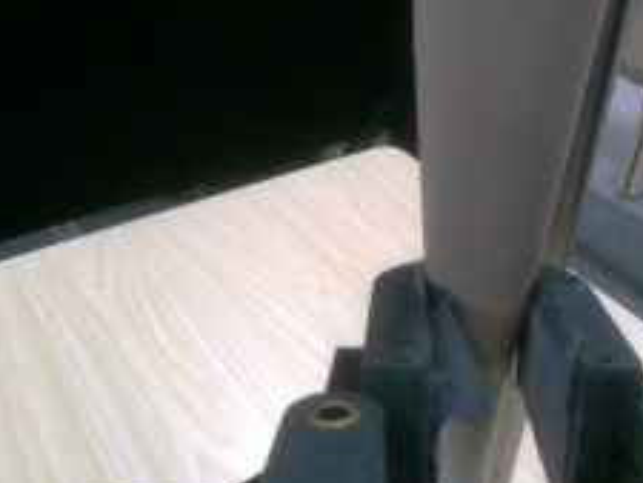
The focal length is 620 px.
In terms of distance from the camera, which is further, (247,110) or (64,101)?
(247,110)

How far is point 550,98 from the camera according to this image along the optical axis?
6.8 cm

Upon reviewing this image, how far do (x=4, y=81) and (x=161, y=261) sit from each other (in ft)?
0.76

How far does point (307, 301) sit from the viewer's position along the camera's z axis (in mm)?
521

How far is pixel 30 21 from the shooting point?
612 mm

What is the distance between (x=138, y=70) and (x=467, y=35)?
0.65 metres

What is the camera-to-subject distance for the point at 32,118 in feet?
2.13

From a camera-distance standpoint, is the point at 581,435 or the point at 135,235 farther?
the point at 135,235

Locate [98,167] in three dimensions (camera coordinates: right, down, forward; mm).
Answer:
(-230, -77, 700)

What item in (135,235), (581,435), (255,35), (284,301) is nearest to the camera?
(581,435)

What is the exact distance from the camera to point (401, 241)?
0.58m

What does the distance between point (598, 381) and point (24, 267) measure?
57.0 cm

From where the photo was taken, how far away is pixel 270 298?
52.6cm

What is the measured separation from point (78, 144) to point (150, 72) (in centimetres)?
10.3

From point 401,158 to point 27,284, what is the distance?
1.263 feet

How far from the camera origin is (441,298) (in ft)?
0.30

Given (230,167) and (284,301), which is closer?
(284,301)

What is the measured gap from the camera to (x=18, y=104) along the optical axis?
639 millimetres

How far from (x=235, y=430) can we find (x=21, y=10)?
429mm

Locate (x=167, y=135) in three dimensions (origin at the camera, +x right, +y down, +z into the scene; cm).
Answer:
(-16.3, -11.4, 71.5)

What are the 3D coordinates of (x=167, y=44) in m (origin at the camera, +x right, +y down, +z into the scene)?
(-0.152, -0.199, 0.671)

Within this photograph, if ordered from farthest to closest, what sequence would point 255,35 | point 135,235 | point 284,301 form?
point 255,35 > point 135,235 > point 284,301

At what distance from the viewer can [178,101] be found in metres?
0.70
